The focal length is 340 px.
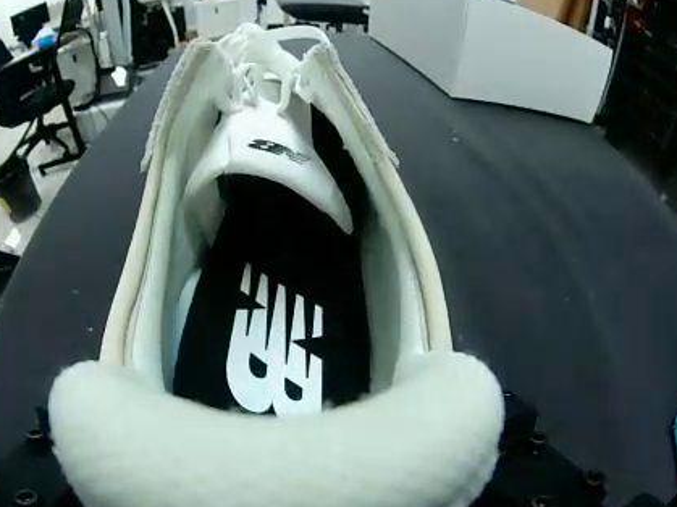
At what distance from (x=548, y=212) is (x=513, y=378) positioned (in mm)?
157

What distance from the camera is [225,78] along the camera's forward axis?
0.112m

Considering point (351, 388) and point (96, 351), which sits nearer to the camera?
point (351, 388)

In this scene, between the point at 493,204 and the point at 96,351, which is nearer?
the point at 96,351

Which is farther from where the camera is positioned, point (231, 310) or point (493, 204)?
point (493, 204)

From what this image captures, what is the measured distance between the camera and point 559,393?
13.5 cm

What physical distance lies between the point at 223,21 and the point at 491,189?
3.674m

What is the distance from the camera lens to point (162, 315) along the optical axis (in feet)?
0.243

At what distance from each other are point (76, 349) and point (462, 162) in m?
0.300

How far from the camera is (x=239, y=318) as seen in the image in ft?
0.347

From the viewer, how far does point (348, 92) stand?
0.311ft

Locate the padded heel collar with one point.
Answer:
(273,473)

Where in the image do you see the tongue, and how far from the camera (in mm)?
[264,157], 101 mm

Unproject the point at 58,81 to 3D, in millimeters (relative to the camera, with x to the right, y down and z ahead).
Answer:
(-1407, -919, 1157)

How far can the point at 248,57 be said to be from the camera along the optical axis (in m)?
0.149

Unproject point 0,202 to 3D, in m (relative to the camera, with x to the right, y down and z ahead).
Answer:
(-1.587, -0.254, 1.014)

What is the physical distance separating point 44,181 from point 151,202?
2102 millimetres

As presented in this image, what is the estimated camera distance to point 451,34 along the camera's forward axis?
0.337 metres

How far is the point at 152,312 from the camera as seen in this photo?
7.0cm

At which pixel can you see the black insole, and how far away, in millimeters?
[273,343], 103 millimeters
